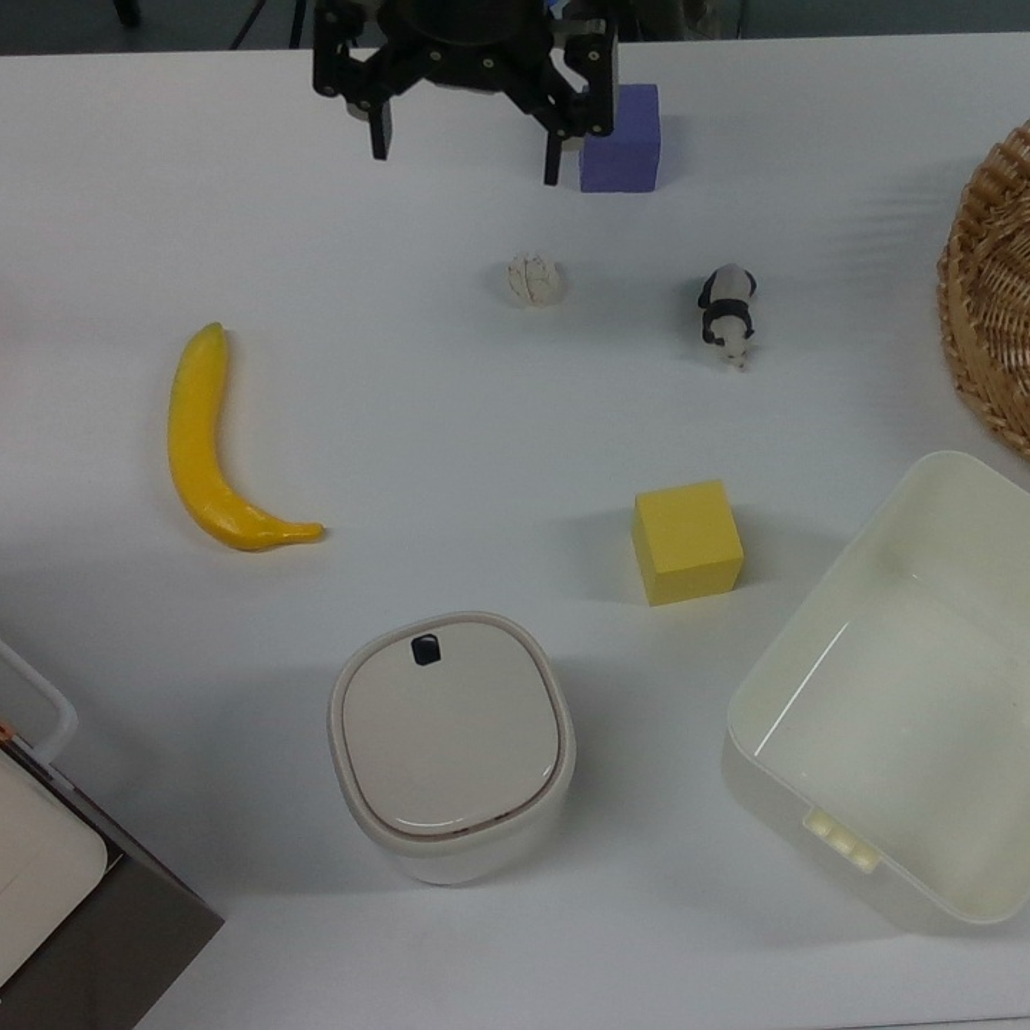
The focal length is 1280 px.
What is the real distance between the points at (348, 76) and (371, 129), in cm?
3.2
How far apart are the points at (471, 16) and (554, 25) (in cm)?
6.1
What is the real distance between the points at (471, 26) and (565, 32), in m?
0.06
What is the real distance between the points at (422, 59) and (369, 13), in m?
0.03
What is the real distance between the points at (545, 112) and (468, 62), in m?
0.05
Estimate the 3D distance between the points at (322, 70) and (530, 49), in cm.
10.7
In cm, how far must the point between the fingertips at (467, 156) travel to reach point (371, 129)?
5.5
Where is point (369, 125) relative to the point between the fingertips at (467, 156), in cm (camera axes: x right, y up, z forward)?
-4.9, 1.0, -2.2
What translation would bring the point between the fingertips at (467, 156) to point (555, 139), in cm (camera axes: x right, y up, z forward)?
4.9, -0.1, -3.6
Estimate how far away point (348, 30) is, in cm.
60.6
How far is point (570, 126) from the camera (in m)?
0.65
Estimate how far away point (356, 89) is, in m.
0.64
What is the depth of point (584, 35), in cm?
59.9
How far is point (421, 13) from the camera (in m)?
0.56
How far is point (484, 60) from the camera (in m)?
0.60
